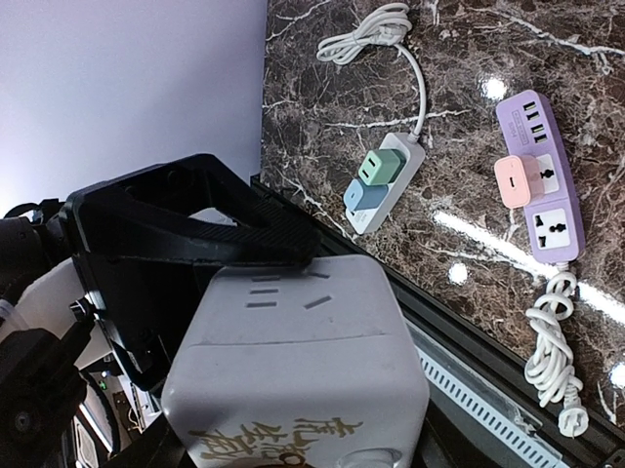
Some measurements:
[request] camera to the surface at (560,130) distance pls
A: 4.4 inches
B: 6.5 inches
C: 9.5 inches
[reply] C
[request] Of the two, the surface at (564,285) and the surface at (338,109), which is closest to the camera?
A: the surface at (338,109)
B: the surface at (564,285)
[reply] B
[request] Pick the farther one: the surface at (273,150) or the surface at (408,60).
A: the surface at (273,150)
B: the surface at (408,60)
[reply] A
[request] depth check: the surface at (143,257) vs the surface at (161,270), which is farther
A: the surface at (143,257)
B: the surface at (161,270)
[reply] B
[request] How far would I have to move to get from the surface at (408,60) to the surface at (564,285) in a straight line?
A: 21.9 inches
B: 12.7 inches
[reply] B
